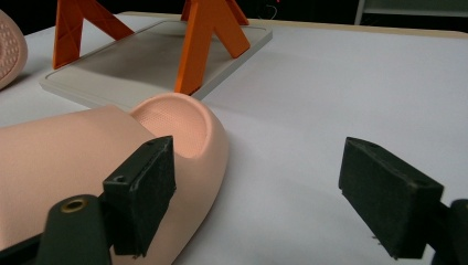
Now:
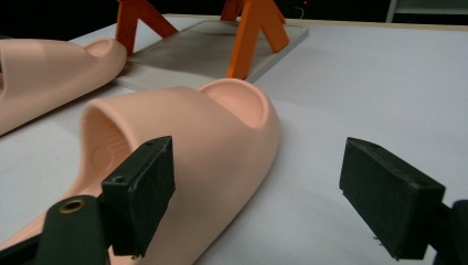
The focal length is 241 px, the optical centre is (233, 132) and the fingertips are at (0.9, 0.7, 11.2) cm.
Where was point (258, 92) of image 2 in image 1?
[203, 110]
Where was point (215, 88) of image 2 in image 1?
[157, 104]
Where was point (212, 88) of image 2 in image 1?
[153, 104]
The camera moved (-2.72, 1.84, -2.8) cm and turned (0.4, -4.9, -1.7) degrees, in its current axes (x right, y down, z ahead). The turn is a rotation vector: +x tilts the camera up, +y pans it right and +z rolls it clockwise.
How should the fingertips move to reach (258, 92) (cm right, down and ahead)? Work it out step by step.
In image 1: (203, 110)
Lens distortion: small
Corrected for the turn = (203, 110) rotated by (-0.4, 4.9, 1.7) degrees = (224, 111)
Parallax in x = 224 - 258 = -34 px
Pixels from centre = 224 - 233 = -9 px
Depth = (focal length * move right - pixels from centre * move ahead) / parallax = (241 * (-2.72) - (-9) * (-2.8)) / (-34) = (-655.52 - 25.2) / (-34) = -680.72 / (-34) = 20.0 cm
Right of the camera = (x - centre x) * depth / focal length = (258 - 233) * 20.0 / 241 = 2.1 cm
Down from the camera = (y - centre y) * depth / focal length = (92 - 132) * 20.0 / 241 = -3.3 cm
From the fingertips = (right, down, depth) - fingertips = (2.1, -3.3, 20.0) - (0.9, 0.7, 11.2) = (1.2, -4.0, 8.8) cm
Between the fingers? no
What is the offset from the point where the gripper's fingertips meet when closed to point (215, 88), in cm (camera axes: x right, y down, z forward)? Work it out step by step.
In image 1: (157, 104)
Lens distortion: small
Corrected for the turn = (157, 104) rotated by (-0.4, 4.9, 1.7) degrees = (180, 104)
Parallax in x = 180 - 215 = -35 px
Pixels from centre = 180 - 233 = -53 px
Depth = (focal length * move right - pixels from centre * move ahead) / parallax = (241 * (-2.72) - (-53) * (-2.8)) / (-35) = (-655.52 - 148.4) / (-35) = -803.92 / (-35) = 23.0 cm
Right of the camera = (x - centre x) * depth / focal length = (215 - 233) * 23.0 / 241 = -1.7 cm
Down from the camera = (y - centre y) * depth / focal length = (88 - 132) * 23.0 / 241 = -4.2 cm
From the fingertips = (right, down, depth) - fingertips = (-1.7, -4.2, 23.0) - (0.9, 0.7, 11.2) = (-2.6, -4.9, 11.8) cm
Between the fingers? no
